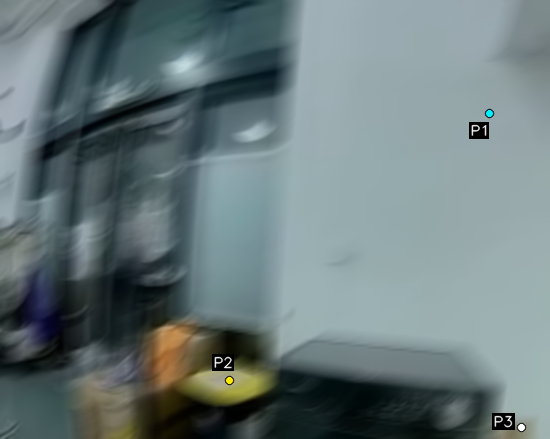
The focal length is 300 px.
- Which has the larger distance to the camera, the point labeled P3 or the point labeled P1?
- The point labeled P1
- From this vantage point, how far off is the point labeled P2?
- Approx. 1.32 m
